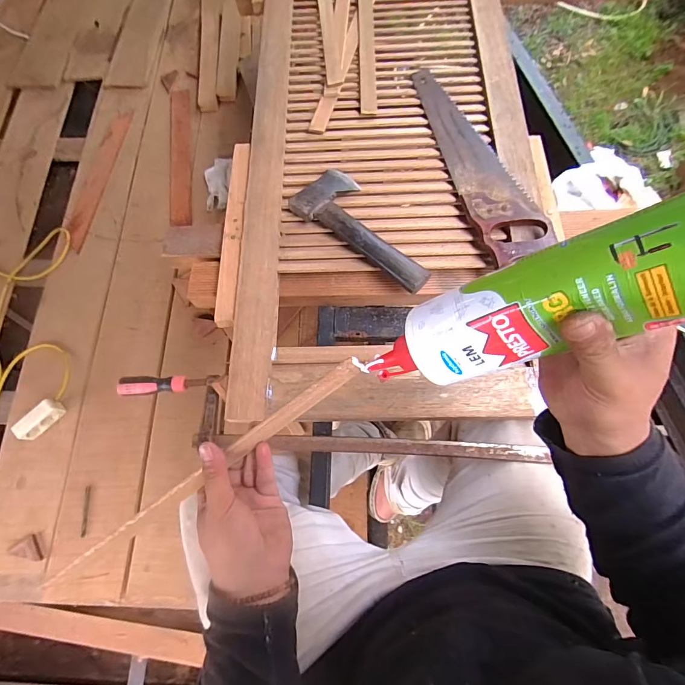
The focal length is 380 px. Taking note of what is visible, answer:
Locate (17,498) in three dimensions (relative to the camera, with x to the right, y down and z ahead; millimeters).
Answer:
(-807, 387, 933)

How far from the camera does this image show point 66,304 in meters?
1.115

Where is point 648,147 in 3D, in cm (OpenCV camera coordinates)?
(163.1, -103.8, 199.9)

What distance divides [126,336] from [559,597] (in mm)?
1114

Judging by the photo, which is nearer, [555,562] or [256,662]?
[256,662]

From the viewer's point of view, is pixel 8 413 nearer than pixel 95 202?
Yes

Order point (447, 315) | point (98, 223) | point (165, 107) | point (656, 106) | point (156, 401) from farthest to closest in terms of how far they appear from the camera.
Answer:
point (656, 106) > point (165, 107) > point (98, 223) > point (156, 401) > point (447, 315)

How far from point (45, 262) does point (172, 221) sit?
1.330 feet

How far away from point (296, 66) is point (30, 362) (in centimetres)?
100.8

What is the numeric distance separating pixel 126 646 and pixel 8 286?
3.455ft

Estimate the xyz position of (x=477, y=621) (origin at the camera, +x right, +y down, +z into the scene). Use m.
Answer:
(0.110, 0.227, 0.306)

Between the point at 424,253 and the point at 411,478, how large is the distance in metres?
0.449

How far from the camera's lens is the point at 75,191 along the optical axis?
1.243 meters

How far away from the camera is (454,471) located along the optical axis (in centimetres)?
57.5

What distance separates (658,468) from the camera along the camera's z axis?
0.263 m

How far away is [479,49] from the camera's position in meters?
0.738

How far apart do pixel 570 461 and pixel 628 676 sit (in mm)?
134

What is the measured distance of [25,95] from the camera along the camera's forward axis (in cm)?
138.0

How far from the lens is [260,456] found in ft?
1.161

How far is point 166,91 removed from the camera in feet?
4.434

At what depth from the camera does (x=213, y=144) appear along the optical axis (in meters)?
1.275

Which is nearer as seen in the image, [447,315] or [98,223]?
[447,315]

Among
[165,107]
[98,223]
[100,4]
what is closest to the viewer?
[98,223]
